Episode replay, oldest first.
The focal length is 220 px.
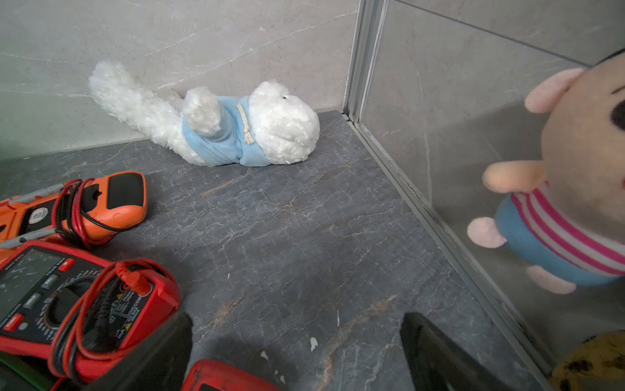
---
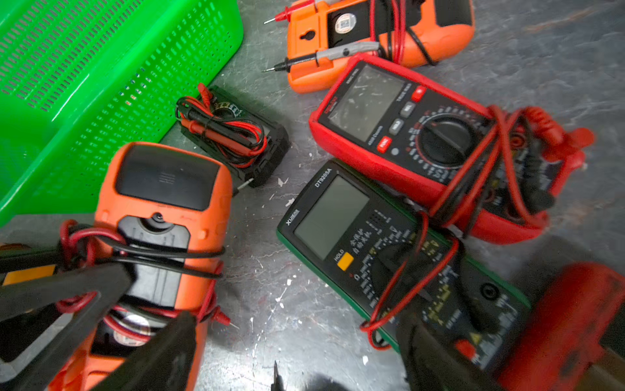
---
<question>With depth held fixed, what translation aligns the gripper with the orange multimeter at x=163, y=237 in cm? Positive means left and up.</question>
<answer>[8.7, 0.6]</answer>
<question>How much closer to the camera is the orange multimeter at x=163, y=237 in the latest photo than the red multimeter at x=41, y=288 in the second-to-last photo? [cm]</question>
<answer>5.6</answer>
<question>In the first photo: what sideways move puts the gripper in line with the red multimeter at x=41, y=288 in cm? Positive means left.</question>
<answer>22.9</answer>
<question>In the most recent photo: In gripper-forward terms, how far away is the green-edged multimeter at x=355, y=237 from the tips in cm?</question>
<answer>7.9</answer>
